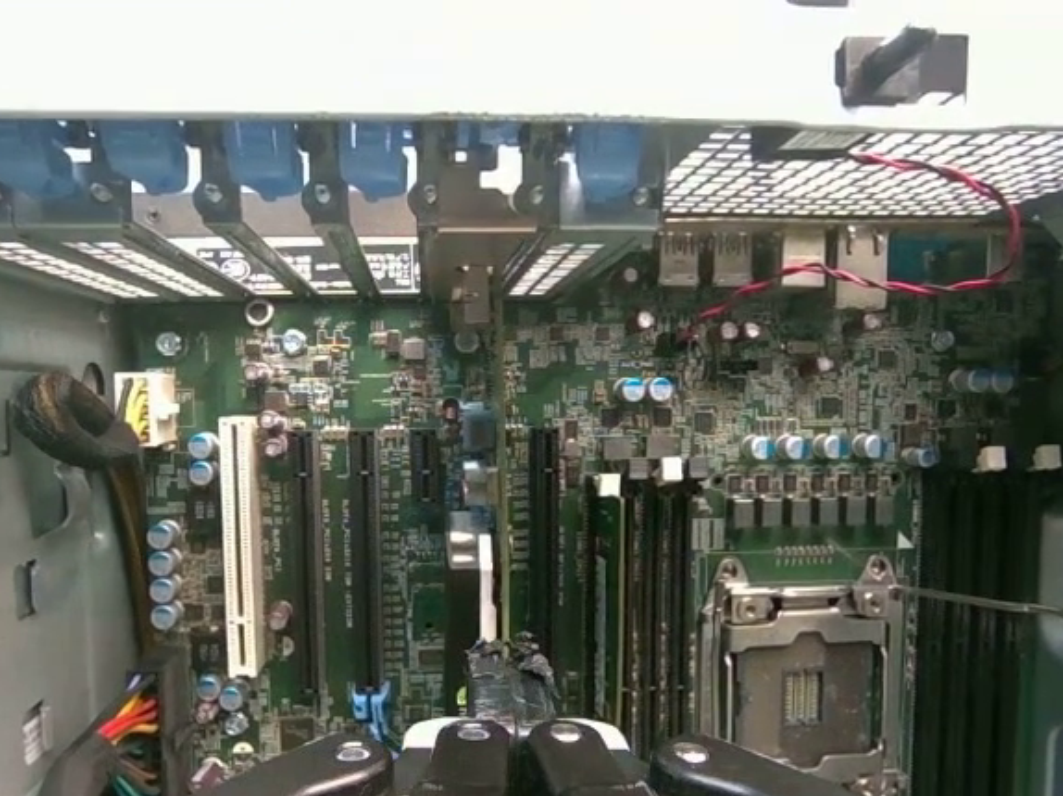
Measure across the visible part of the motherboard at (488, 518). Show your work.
Physical span ≈ 27.3 cm
Edge pixels: (150, 509), (921, 530)
Span in the image = √((921 - 150)² + (530 - 509)²) = 771 px
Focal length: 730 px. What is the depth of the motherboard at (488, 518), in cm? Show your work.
Distance from the camera = focal length × physical span / span in the image = 730 × 27.3 / 771 = 25.8 cm
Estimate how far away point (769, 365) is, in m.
0.255
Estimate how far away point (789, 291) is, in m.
0.237
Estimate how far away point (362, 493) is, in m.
0.247
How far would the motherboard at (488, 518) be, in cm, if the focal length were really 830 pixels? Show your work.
Distance from the camera = focal length × physical span / span in the image = 830 × 27.3 / 771 = 29.4 cm
